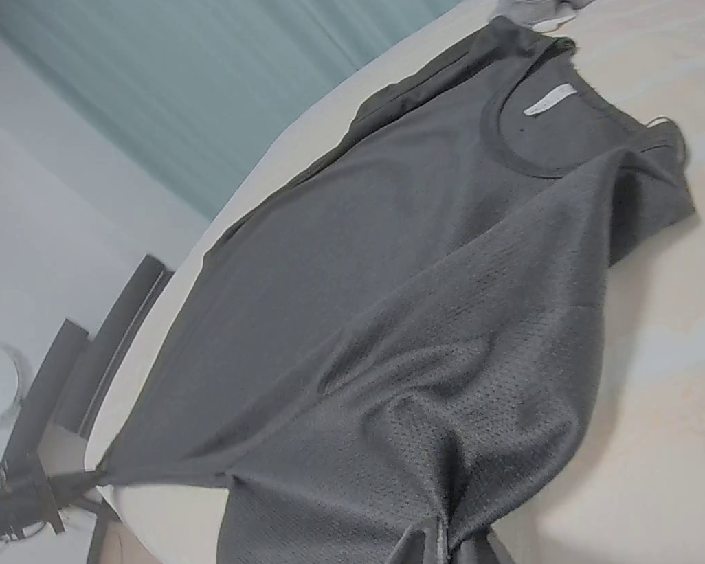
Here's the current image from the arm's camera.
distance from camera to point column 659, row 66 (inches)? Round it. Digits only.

6

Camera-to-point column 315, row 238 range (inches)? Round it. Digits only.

12

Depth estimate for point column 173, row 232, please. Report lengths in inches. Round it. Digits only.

98

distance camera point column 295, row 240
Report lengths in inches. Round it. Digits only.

13

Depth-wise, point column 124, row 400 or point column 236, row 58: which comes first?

point column 124, row 400

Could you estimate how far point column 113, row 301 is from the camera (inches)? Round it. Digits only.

85

